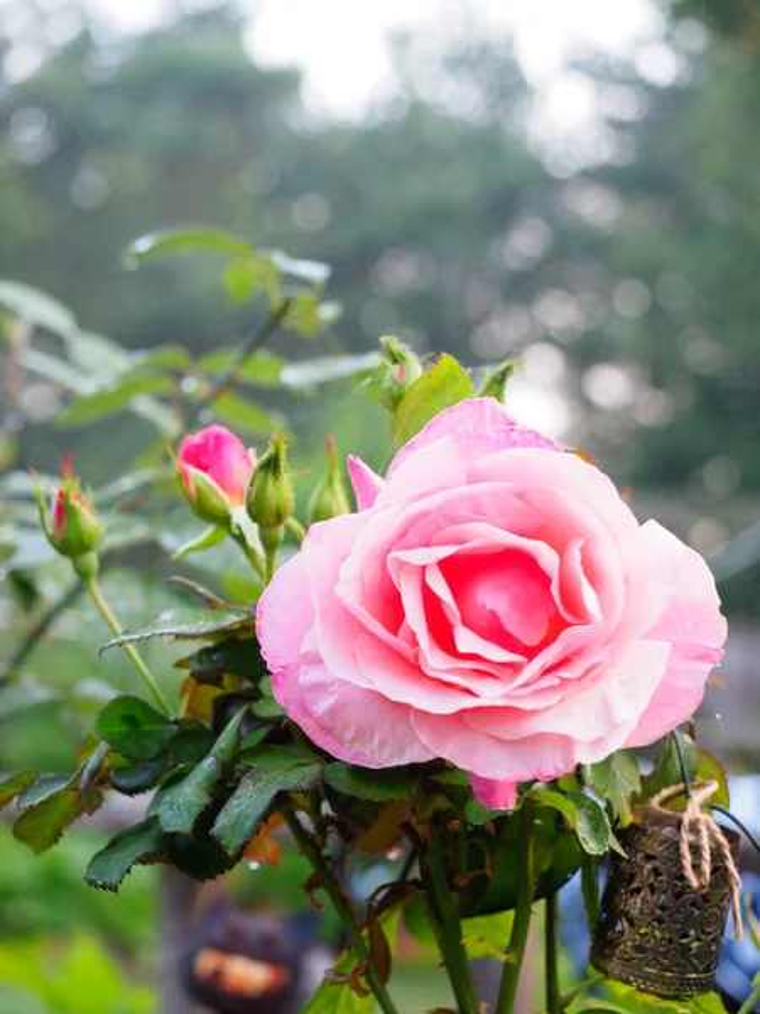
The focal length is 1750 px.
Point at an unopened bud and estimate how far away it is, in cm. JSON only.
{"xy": [70, 517], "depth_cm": 45.3}
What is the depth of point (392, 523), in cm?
36.5
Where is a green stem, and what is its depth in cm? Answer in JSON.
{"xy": [125, 646], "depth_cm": 42.8}
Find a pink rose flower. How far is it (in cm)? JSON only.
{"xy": [488, 612], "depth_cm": 36.7}
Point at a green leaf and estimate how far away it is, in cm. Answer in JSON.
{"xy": [188, 626], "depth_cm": 40.2}
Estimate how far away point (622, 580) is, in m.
0.362
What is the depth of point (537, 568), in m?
0.371
